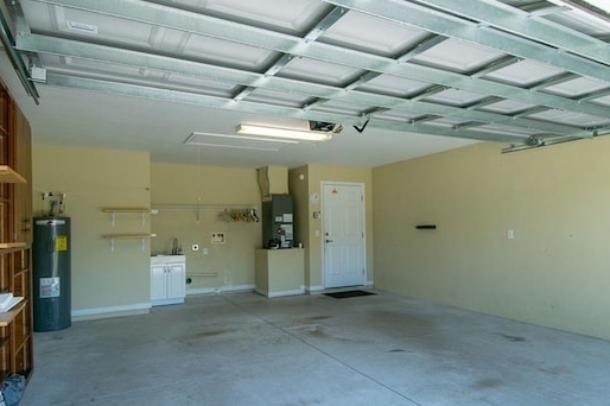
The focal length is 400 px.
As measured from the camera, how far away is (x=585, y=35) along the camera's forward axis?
7.51 ft

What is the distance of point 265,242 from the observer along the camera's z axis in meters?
8.00

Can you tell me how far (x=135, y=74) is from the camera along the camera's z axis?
2.94 meters

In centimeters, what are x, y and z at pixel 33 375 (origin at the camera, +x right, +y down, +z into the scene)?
(-239, 153, 354)

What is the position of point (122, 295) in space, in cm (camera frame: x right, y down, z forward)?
(-272, 138, 603)

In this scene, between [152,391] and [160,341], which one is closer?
[152,391]

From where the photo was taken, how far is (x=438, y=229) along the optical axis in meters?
6.59

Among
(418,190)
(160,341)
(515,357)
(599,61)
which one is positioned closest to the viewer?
(599,61)

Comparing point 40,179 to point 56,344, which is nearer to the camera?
point 56,344

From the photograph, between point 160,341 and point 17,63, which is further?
point 160,341

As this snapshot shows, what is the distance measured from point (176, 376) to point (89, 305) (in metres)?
3.05

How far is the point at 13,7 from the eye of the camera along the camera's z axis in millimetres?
2034

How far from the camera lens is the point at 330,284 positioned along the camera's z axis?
788cm

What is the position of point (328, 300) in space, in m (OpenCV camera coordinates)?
(0.40, 1.68, 6.87)

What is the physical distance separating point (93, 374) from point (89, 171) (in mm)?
3356

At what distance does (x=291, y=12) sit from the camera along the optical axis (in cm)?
217

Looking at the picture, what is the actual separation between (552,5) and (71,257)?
6.12 metres

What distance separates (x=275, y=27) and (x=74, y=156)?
15.7 ft

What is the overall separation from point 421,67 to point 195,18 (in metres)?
1.47

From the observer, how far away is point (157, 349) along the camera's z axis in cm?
429

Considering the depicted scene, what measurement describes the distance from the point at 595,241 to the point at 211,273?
19.7ft

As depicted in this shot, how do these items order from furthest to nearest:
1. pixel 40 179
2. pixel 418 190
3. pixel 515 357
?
pixel 418 190, pixel 40 179, pixel 515 357

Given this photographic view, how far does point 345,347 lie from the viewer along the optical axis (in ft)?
14.0
